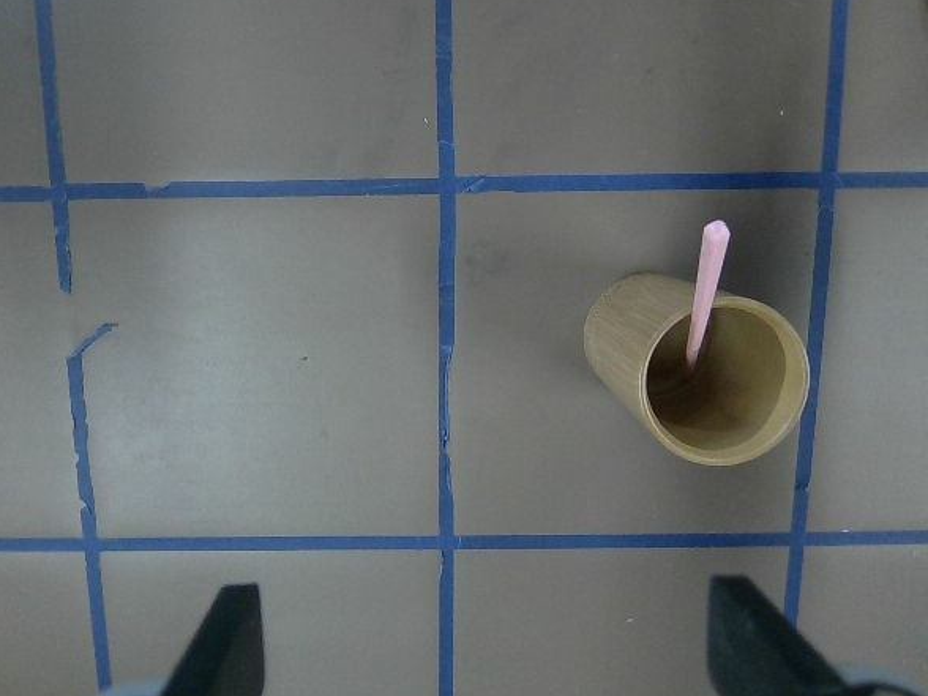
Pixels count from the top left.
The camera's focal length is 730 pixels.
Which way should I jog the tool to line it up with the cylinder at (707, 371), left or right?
Right.
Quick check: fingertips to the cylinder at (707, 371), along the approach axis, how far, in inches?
11.1 inches.
